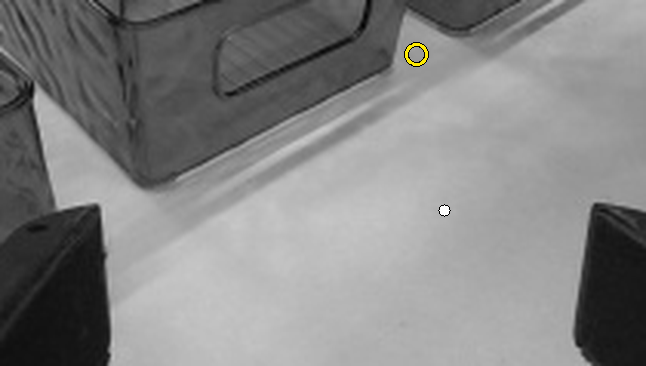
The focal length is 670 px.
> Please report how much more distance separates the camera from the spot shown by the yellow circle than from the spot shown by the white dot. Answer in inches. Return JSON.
{"answer_in": 3.1}
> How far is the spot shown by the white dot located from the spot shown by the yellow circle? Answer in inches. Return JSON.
{"answer_in": 4.4}
